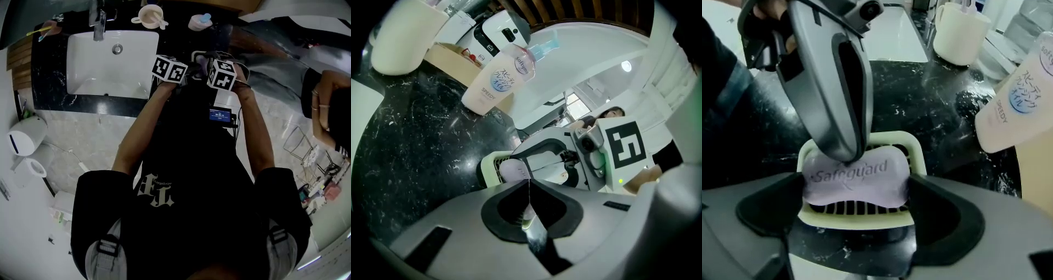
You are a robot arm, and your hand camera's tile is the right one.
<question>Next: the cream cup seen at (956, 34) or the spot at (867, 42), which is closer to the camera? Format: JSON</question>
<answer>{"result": "cream cup seen at (956, 34)"}</answer>
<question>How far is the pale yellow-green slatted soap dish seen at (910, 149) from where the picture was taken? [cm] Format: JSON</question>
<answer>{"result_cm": 12.9}</answer>
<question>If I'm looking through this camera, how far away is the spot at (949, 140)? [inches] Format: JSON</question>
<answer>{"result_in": 5.8}</answer>
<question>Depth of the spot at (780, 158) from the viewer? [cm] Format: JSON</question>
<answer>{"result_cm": 13.5}</answer>
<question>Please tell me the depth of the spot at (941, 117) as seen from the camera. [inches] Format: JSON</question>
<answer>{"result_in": 6.2}</answer>
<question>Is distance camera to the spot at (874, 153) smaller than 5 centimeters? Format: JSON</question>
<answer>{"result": false}</answer>
